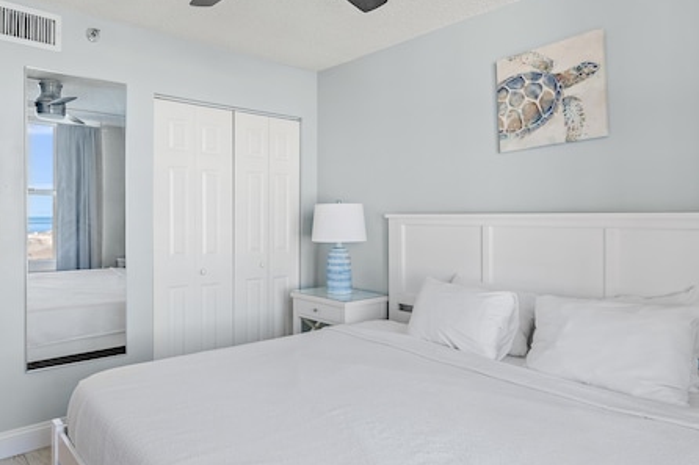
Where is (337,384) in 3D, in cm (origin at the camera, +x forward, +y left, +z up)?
(198, 5, -58)

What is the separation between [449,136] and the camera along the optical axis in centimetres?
324

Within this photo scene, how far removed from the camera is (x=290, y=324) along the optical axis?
157 inches

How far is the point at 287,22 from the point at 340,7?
1.25ft

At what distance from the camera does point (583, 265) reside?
2.61m

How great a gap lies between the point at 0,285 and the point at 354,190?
240 centimetres

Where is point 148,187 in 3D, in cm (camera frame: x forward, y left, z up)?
(309, 129, 29)

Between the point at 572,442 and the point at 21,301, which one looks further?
the point at 21,301

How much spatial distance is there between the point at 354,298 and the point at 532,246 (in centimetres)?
120

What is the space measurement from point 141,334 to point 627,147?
287 centimetres

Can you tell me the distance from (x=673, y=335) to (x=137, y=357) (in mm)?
2765

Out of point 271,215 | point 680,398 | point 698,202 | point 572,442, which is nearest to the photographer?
point 572,442

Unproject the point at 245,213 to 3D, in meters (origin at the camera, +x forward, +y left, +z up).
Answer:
(3.67, 0.78, 0.14)

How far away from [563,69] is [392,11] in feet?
3.19

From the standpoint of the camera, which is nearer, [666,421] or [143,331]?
[666,421]

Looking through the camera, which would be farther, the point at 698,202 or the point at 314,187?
the point at 314,187

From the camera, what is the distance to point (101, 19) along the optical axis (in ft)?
9.29

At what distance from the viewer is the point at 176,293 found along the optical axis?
3.28m

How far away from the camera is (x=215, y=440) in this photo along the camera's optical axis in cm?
146

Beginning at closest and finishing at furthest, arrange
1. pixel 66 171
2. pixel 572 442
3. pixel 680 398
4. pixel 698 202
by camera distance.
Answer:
pixel 572 442 → pixel 680 398 → pixel 698 202 → pixel 66 171

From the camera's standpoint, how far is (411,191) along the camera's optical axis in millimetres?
3466

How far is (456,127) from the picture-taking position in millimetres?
3201

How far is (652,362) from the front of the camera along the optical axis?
199cm
